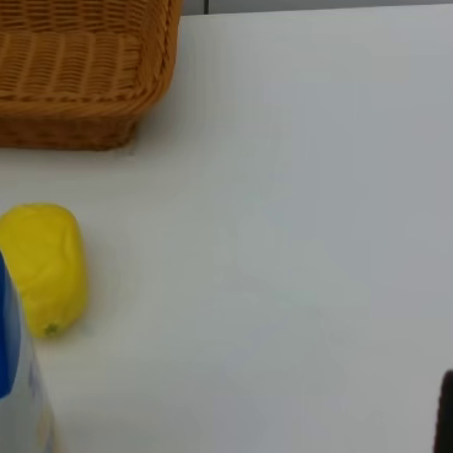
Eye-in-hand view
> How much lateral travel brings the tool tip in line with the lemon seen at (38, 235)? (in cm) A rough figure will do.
6 left
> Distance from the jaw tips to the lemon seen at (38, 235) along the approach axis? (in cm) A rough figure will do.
29
